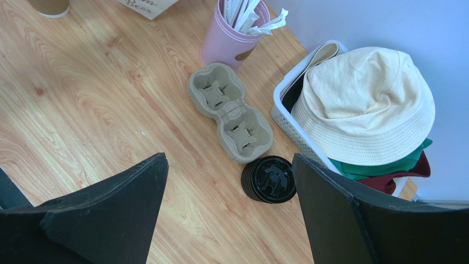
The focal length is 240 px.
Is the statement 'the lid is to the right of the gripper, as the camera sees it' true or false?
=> True.
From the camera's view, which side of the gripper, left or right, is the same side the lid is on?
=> Right.
